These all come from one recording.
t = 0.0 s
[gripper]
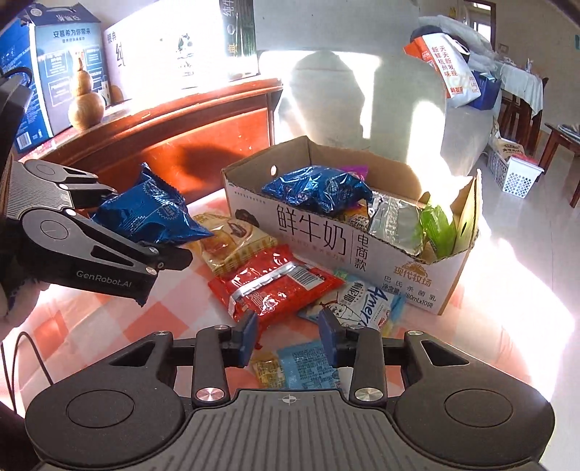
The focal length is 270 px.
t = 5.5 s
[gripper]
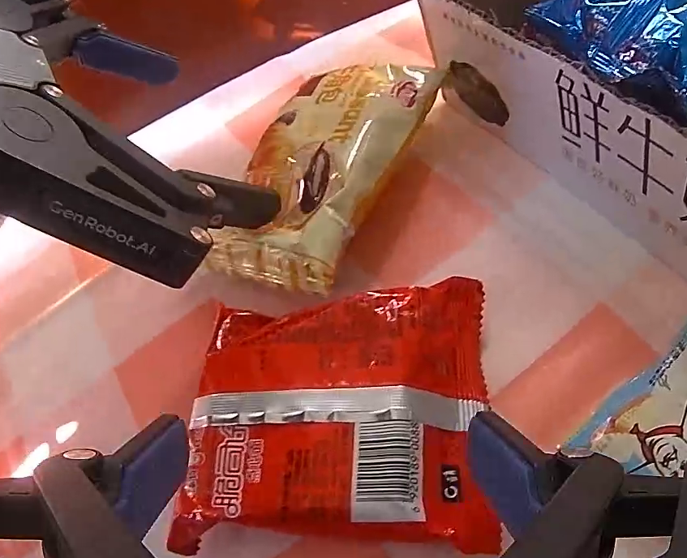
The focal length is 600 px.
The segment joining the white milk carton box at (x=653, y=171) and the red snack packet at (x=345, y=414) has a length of 12.6 cm.
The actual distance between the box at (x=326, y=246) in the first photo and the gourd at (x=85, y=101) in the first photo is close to 36.3 cm.
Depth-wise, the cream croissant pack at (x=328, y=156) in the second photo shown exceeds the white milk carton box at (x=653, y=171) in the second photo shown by 6.0 cm.
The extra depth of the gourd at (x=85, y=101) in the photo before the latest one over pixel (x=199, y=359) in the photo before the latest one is 16.5 cm.
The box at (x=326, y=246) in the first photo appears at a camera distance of 27.3 cm.
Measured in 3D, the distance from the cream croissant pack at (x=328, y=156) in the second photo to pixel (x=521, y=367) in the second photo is 11.1 cm.
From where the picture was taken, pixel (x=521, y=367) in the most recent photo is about 20.0 cm away.
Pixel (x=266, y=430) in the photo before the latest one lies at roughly 4.6 cm from the camera.
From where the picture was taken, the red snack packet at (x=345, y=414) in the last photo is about 17.9 cm away.
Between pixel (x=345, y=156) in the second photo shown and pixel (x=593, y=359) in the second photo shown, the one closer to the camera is pixel (x=593, y=359) in the second photo shown.
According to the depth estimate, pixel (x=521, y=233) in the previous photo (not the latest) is 82.4 cm from the camera.
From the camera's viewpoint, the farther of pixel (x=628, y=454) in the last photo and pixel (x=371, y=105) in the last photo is pixel (x=371, y=105) in the last photo.
